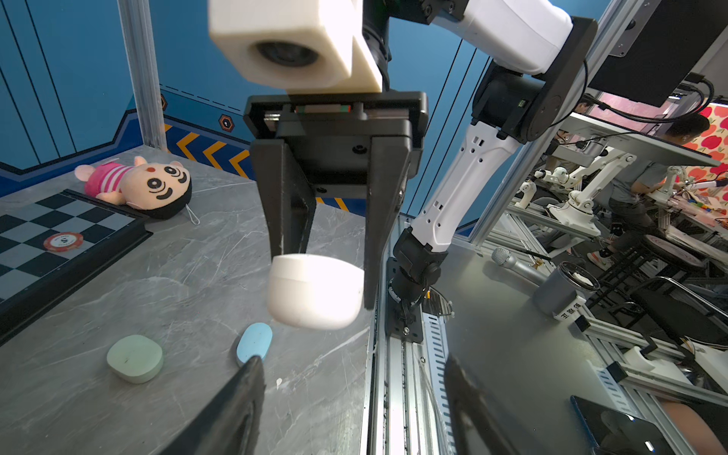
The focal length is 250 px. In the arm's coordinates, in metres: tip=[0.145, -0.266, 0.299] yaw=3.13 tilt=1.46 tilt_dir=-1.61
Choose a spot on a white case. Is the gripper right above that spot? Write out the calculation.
White case: at (315, 293)
Going straight down, the gripper lands: below the image
Gap right in the image ≈ -0.019 m
Gap up in the image ≈ 0.017 m
Image right, in the arm's axes = (cos(yaw), sin(yaw)) = (cos(3.13), sin(3.13)) = (-1.000, 0.012)
Image up, in the arm's axes = (-sin(yaw), cos(yaw)) = (-0.012, -1.000)
Move = gap right · image right + gap up · image up = -0.019 · (-1.000, 0.012) + 0.017 · (-0.012, -1.000) = (0.019, -0.017) m
New position = tip + move = (0.145, -0.266) + (0.019, -0.017) = (0.164, -0.283) m
Length of the move = √(0.019² + (-0.017)²) = 0.025 m
Lined up (within 0.02 m)? 0.025 ≥ 0.02, so no
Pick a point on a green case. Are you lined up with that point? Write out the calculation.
Green case: at (135, 356)
Going straight down, the gripper lands: below the image
Gap right in the image ≈ -0.200 m
Gap up in the image ≈ 0.128 m
Image right, in the arm's axes = (cos(yaw), sin(yaw)) = (cos(3.13), sin(3.13)) = (-1.000, 0.012)
Image up, in the arm's axes = (-sin(yaw), cos(yaw)) = (-0.012, -1.000)
Move = gap right · image right + gap up · image up = -0.200 · (-1.000, 0.012) + 0.128 · (-0.012, -1.000) = (0.198, -0.130) m
New position = tip + move = (0.145, -0.266) + (0.198, -0.130) = (0.343, -0.396) m
Length of the move = √(0.198² + (-0.130)²) = 0.237 m
Lined up (within 0.02 m)? 0.237 ≥ 0.02, so no
